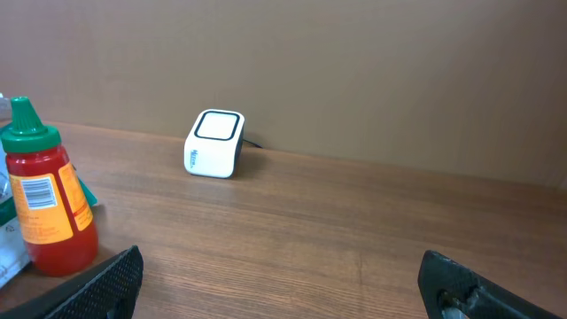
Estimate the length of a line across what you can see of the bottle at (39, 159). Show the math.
True size ≈ 17.7 cm
Endpoints: (23, 97), (70, 273)
Size in the image = √((70 − 23)² + (273 − 97)²) = 182 px
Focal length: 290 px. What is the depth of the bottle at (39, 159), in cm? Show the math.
Distance = focal length × true size ÷ size in the image = 290 × 17.7 ÷ 182 = 28.2 cm
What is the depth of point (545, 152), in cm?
57.3
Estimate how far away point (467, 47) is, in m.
0.513
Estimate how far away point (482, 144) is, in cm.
58.2
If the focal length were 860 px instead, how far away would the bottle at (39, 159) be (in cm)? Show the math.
Distance = focal length × true size ÷ size in the image = 860 × 17.7 ÷ 182 = 83.6 cm
